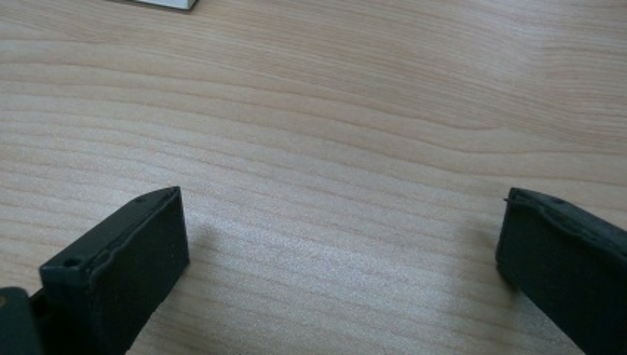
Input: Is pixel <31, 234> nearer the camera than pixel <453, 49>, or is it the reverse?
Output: Pixel <31, 234>
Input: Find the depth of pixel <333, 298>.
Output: 0.094 meters
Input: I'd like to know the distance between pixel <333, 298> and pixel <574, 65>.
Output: 0.134 meters
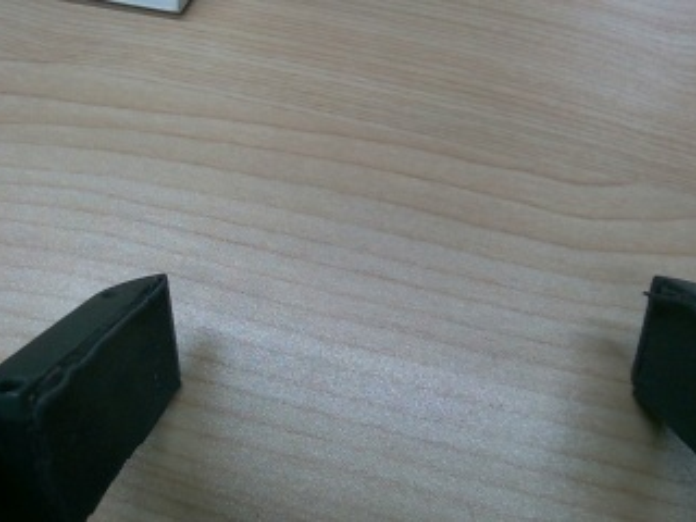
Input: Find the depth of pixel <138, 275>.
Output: 0.111 meters
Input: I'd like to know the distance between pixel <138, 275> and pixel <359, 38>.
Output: 0.092 meters
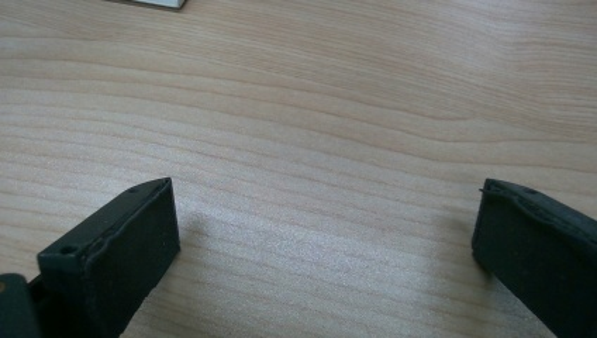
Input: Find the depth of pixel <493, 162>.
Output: 0.111 meters
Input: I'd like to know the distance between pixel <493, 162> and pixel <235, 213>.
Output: 0.095 meters
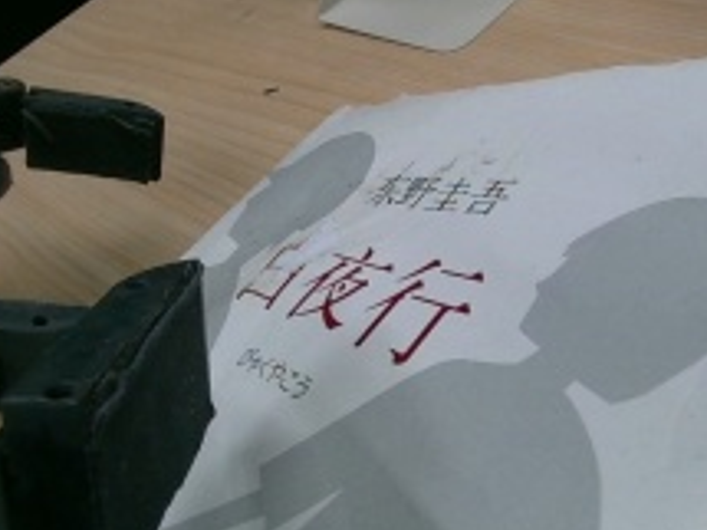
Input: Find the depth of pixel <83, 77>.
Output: 0.391 meters
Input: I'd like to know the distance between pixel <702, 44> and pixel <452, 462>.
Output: 0.193 meters
